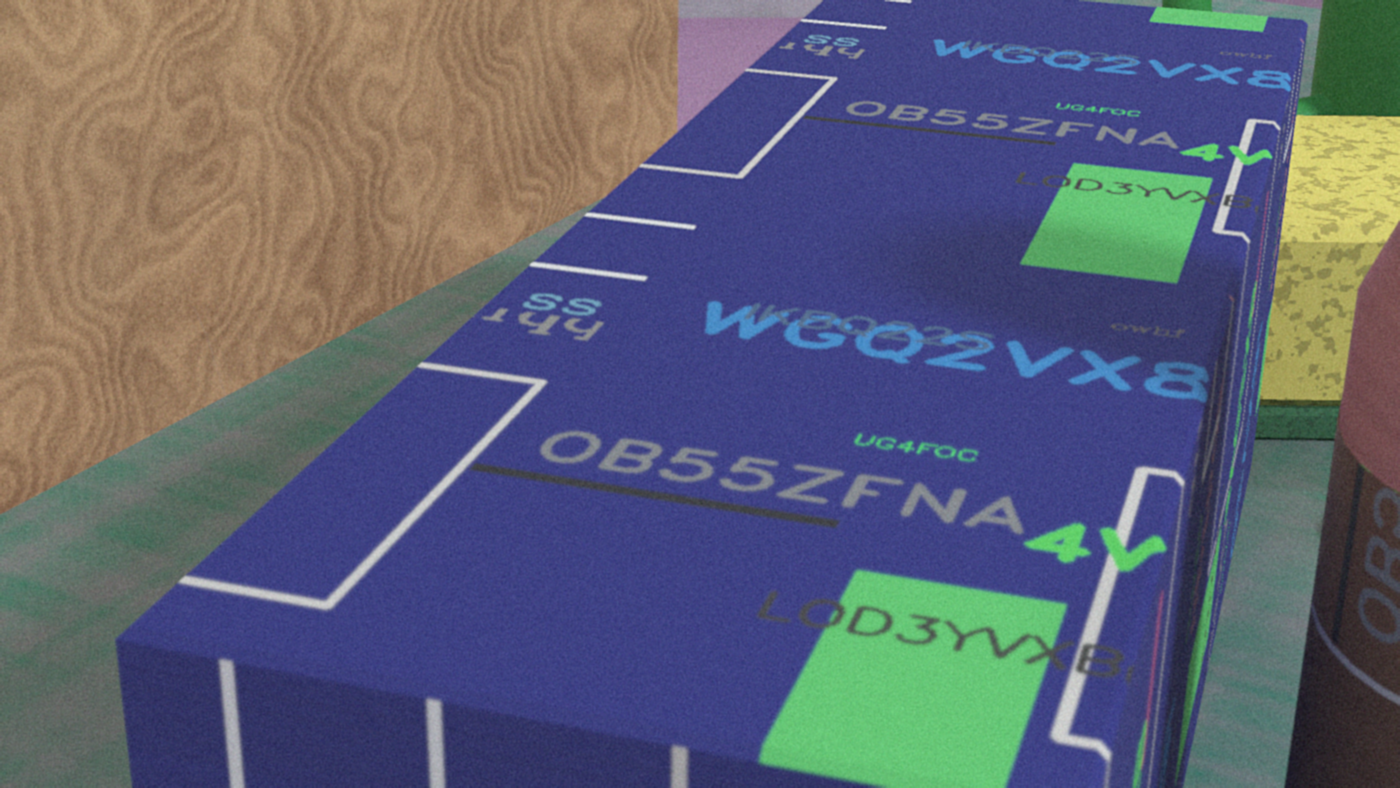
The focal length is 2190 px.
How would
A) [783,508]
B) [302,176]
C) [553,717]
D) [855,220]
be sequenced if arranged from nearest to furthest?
[553,717], [783,508], [855,220], [302,176]

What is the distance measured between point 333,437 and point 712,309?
0.521 ft

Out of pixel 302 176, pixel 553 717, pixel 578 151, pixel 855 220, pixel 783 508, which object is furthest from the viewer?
pixel 578 151

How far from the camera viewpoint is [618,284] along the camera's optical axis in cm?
22.5

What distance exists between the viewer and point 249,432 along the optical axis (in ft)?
1.200

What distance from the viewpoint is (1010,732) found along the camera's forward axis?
0.150 meters

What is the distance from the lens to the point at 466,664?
0.157 m

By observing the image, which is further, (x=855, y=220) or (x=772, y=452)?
(x=855, y=220)

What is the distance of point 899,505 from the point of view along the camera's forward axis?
18.1 cm

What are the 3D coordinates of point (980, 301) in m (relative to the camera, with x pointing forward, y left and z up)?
(0.222, -0.028, 0.009)

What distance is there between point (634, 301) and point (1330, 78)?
0.274 meters

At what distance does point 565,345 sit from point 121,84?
0.351 meters

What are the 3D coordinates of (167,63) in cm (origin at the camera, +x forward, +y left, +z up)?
(54.2, 13.2, 8.2)

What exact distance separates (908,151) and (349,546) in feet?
0.378

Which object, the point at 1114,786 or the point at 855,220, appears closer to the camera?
the point at 1114,786

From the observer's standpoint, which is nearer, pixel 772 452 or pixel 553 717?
pixel 553 717

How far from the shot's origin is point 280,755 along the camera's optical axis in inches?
6.33

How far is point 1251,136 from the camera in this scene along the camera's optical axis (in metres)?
0.273

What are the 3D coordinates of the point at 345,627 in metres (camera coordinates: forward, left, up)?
(0.162, 0.026, -0.017)

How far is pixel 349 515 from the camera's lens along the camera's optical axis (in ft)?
0.583

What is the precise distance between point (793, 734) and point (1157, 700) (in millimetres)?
56

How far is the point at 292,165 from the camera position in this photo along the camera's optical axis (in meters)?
0.593

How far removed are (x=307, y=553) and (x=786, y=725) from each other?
0.144ft
